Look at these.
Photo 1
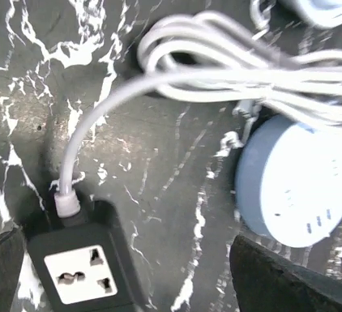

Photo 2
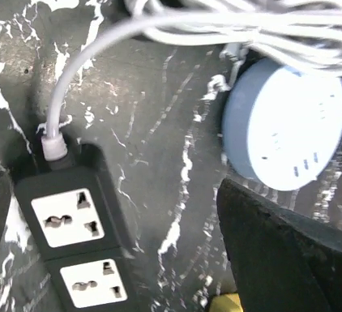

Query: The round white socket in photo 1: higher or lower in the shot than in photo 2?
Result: Lower
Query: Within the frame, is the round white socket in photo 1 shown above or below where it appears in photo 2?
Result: Below
